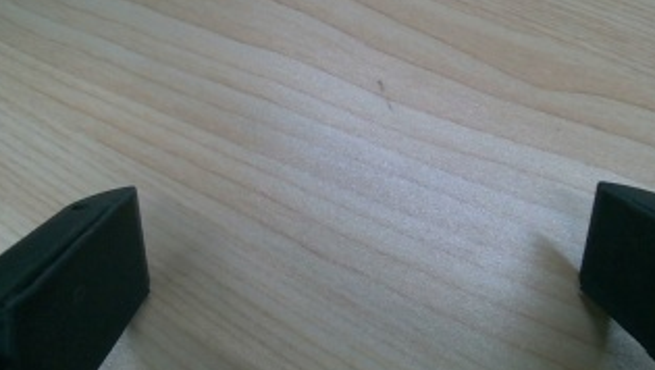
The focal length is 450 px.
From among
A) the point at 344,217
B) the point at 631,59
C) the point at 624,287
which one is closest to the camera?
the point at 624,287

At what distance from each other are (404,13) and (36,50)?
0.104 meters

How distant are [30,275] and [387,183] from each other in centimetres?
7.2

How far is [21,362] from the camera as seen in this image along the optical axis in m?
0.052

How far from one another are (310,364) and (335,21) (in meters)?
0.091

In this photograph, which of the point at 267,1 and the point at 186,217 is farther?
the point at 267,1

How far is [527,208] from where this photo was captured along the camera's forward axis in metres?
0.103

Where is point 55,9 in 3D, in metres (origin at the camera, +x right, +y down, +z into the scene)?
(-0.080, -0.052, 0.129)

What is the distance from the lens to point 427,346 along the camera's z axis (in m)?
0.089

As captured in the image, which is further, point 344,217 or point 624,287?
point 344,217

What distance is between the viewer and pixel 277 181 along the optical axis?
4.15 inches

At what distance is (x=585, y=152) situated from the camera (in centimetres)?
10.9

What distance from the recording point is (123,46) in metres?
0.124

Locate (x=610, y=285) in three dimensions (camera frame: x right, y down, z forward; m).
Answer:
(0.049, 0.018, 0.079)

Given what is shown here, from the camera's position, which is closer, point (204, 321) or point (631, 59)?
point (204, 321)

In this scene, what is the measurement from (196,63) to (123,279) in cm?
6.7

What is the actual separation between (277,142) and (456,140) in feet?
0.144

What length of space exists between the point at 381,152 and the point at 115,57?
0.077 m

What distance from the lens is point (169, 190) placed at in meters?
0.104

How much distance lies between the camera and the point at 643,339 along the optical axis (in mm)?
73

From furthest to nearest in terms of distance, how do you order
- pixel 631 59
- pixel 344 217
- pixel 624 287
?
pixel 631 59 > pixel 344 217 > pixel 624 287

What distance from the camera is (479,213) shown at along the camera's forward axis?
0.102 metres

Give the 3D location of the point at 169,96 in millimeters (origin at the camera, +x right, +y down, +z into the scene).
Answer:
(-41, -23, 116)
